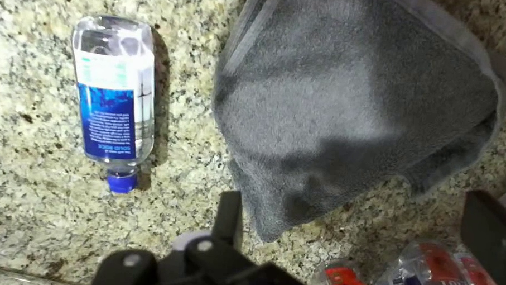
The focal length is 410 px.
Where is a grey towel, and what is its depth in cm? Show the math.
Location: (343, 93)
Edge pixels: (215, 119), (478, 40)
Size in the image = √((478 - 215)² + (119 - 40)²) = 275 px
True size ≈ 25.1 cm
Depth = focal length · true size / size in the image = 410 · 25.1 / 275 = 37.4 cm
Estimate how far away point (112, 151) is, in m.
0.393
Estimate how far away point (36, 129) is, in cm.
45.0
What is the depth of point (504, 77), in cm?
39.2
